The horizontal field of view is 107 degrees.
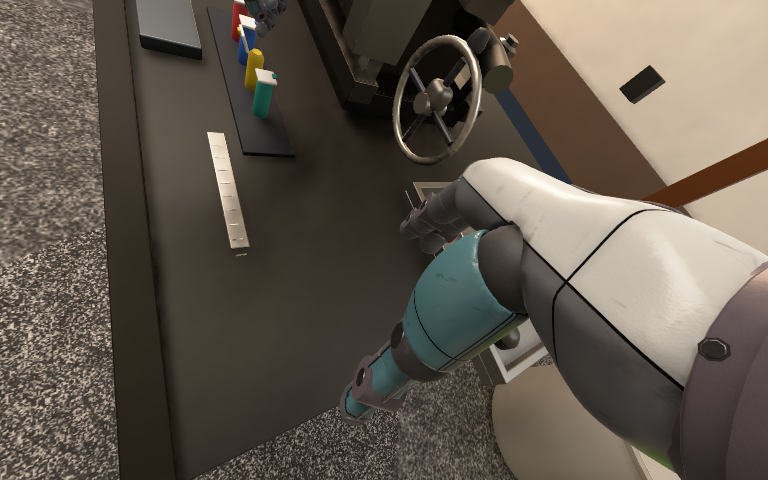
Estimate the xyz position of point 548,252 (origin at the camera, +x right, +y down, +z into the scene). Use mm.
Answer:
(45, 3, 78)

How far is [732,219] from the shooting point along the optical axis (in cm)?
133.7

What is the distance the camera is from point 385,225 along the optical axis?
57.9 cm

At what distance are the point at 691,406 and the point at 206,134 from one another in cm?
59.1

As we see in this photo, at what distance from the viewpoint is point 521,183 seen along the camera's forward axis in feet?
0.337

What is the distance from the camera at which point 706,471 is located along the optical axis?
0.153 ft

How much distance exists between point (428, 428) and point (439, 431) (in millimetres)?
56

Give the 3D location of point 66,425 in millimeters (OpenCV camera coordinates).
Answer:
(-808, 472, 723)

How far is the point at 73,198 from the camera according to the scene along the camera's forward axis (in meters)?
0.944

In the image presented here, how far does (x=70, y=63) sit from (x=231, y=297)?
4.977 ft

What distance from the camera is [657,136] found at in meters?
1.507

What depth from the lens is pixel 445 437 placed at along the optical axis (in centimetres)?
118.4

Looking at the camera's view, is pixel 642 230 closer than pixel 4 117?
Yes

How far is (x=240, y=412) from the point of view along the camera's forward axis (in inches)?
13.12

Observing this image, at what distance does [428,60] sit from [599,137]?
4.940 ft

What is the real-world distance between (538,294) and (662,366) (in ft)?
0.090

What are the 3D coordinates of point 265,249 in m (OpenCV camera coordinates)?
(-0.182, 0.015, 0.436)

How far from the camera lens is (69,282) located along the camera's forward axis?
84.6cm

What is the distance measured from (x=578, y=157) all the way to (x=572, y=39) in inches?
28.57

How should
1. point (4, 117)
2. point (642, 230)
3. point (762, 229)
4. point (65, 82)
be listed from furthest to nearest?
point (762, 229) > point (65, 82) > point (4, 117) > point (642, 230)

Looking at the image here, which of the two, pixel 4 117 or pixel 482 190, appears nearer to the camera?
pixel 482 190

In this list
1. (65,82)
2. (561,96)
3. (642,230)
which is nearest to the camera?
(642,230)

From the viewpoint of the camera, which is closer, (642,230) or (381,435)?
(642,230)
